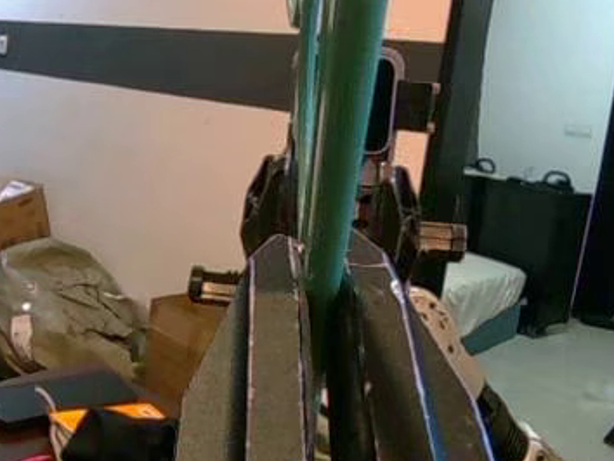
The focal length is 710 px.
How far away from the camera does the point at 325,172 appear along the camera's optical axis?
0.08 meters

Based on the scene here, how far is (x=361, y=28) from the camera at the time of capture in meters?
0.07

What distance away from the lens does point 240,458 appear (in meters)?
0.07

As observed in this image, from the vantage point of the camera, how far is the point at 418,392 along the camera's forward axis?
76mm

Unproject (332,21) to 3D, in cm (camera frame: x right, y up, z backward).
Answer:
(0.2, 2.1, -7.0)

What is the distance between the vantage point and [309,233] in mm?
88

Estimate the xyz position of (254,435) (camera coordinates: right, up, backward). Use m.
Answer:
(-0.005, -0.020, -0.069)

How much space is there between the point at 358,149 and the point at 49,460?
0.65 meters

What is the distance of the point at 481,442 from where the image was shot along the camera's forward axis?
7.3 centimetres

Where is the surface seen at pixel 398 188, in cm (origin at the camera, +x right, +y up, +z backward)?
(3.5, 1.7, -27.9)

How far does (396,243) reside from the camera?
0.27 meters

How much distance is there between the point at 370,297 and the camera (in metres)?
0.09

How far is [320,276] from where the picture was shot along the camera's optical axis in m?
0.09
